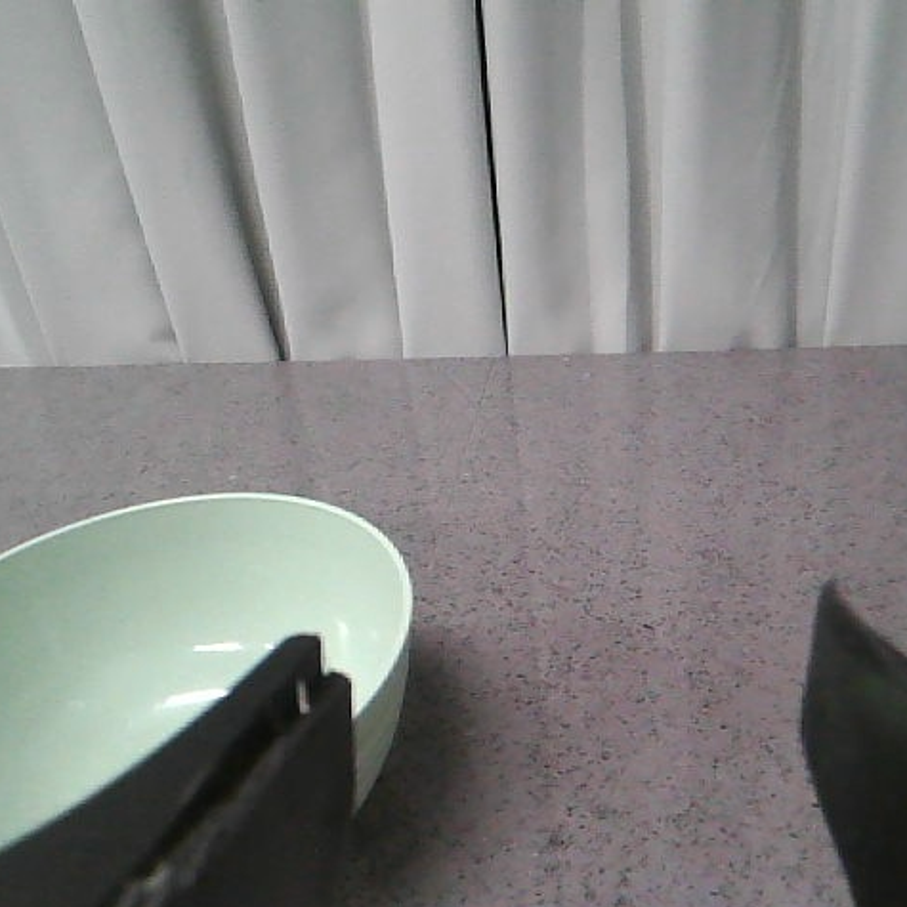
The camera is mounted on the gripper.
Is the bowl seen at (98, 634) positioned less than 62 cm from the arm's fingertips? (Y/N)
Y
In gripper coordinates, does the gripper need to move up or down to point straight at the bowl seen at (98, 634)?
down
